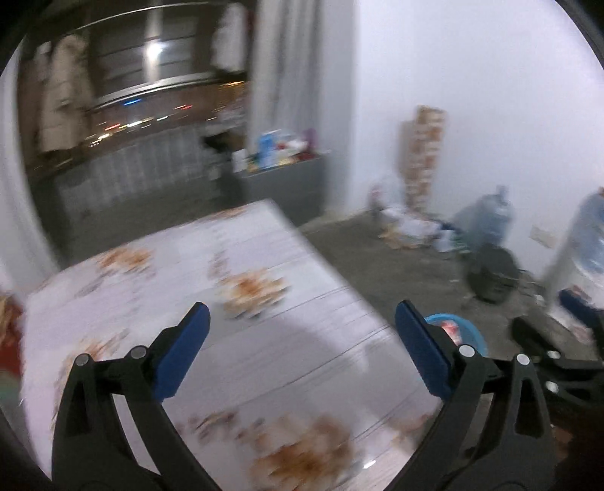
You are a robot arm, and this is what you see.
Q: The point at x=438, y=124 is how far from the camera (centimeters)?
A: 114.6cm, roughly.
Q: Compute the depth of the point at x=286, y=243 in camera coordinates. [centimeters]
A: Its depth is about 47.1cm.
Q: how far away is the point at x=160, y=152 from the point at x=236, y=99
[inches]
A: They're about 37.9in apart.
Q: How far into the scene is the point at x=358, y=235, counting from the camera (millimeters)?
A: Its depth is about 1361mm.
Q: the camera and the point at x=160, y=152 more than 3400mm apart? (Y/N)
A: N.
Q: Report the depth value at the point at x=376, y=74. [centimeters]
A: About 108.5cm from the camera.
